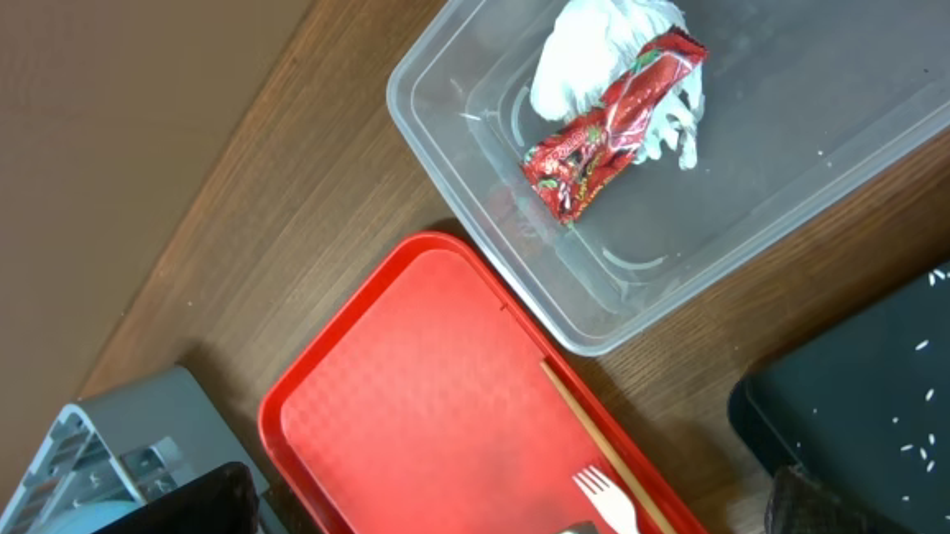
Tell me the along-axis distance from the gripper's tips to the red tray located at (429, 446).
27.7 cm
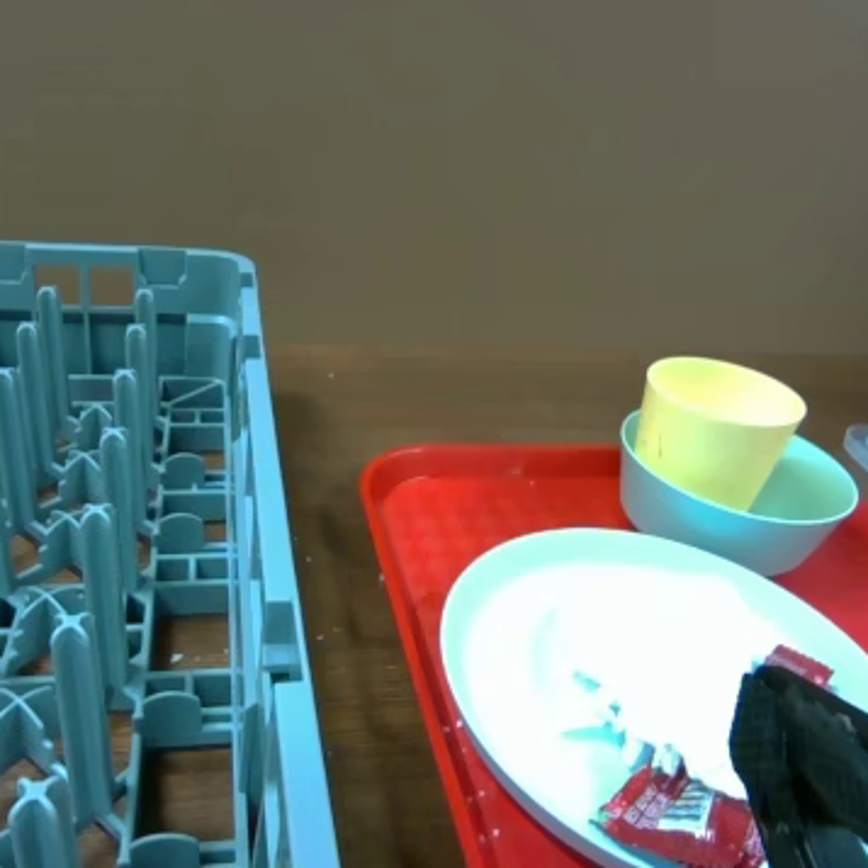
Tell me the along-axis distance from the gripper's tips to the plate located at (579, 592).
23.5 cm
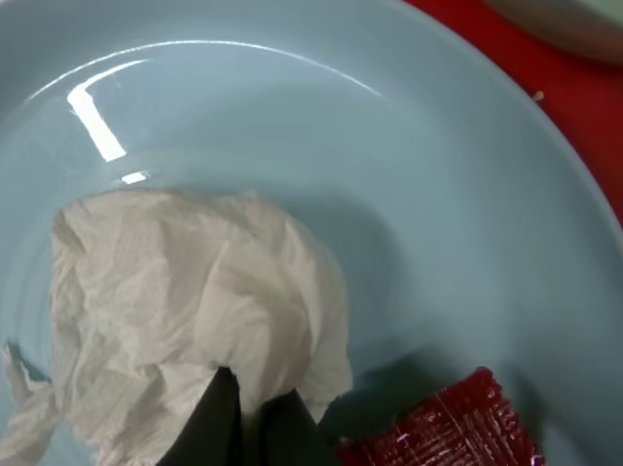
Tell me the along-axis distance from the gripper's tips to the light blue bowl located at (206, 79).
3.1 cm
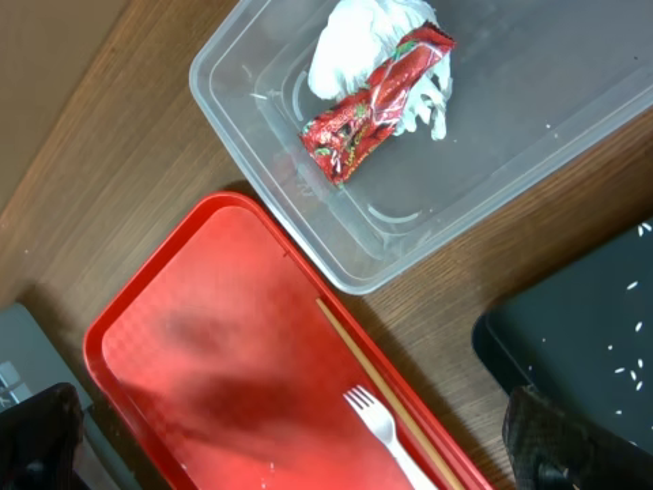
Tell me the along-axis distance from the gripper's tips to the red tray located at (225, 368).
27.7 cm
